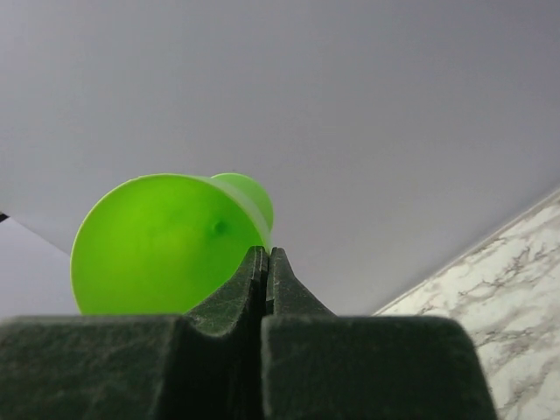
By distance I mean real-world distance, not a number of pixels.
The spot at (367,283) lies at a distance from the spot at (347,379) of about 84 centimeters.
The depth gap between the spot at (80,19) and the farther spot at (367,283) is 20 centimeters.
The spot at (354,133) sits 65 centimeters from the camera.
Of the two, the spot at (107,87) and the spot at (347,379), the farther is the spot at (107,87).
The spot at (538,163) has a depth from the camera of 62 centimeters.
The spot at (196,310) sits 8 centimeters from the camera.
